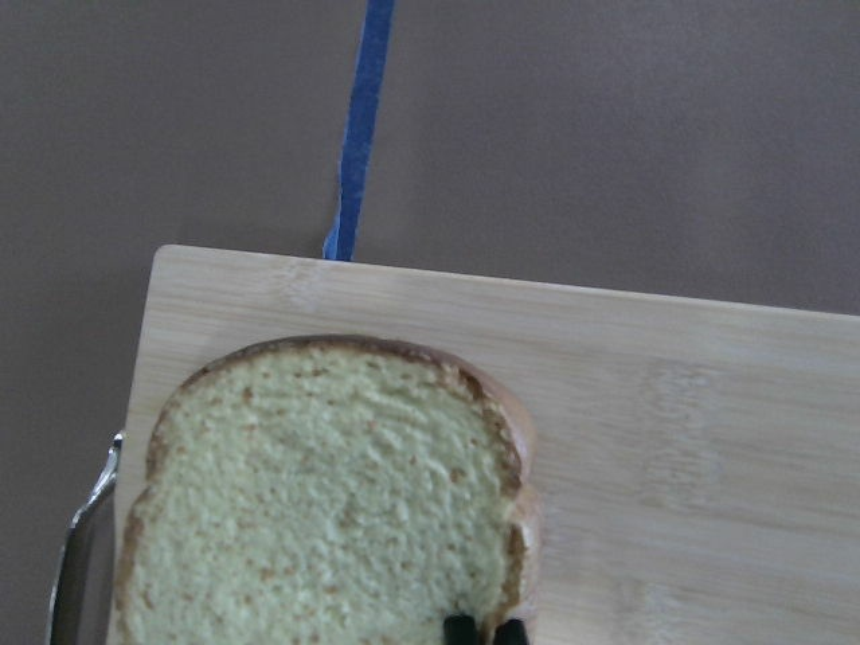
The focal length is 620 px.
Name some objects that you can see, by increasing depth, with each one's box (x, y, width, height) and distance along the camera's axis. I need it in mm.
1. bread slice: [116, 336, 422, 309]; 159 mm
2. wooden cutting board: [117, 246, 743, 399]; 161 mm
3. blue tape strip: [322, 0, 73, 261]; 203 mm
4. shiny metal utensil: [44, 433, 80, 212]; 209 mm

